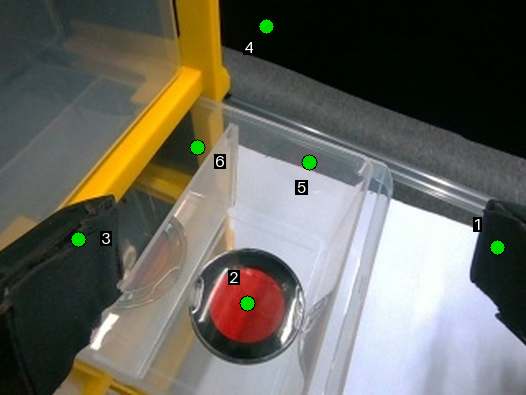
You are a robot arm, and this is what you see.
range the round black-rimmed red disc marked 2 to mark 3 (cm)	13
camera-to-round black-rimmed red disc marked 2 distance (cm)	19
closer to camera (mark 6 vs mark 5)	mark 5
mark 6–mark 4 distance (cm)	123
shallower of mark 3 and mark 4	mark 3
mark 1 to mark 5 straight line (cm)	10
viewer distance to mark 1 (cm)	8
